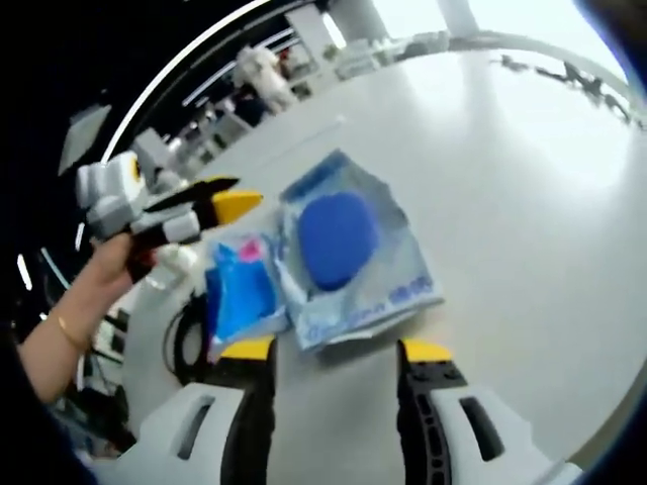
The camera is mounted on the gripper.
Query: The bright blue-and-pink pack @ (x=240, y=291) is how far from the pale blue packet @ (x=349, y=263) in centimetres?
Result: 11.1
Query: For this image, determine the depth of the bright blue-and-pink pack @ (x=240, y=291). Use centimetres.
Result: 19.3
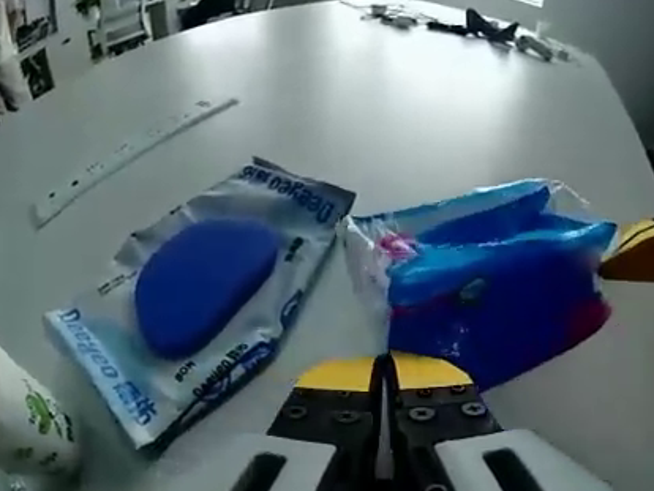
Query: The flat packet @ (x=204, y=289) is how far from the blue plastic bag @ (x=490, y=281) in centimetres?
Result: 15.8
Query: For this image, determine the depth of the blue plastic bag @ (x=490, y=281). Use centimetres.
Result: 12.0
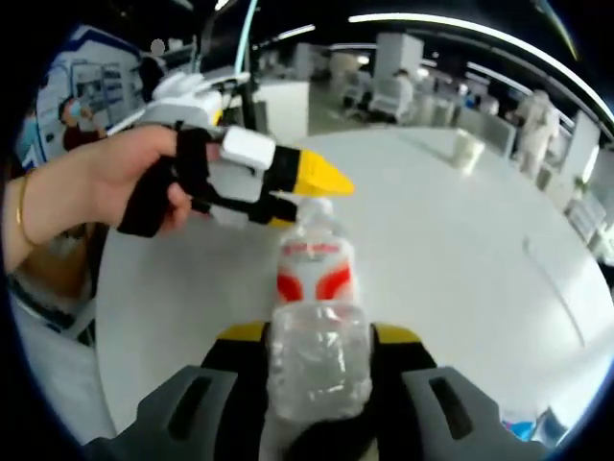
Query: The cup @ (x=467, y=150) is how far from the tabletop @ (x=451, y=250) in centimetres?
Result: 28.2
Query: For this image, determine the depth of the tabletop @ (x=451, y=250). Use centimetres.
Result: 19.9
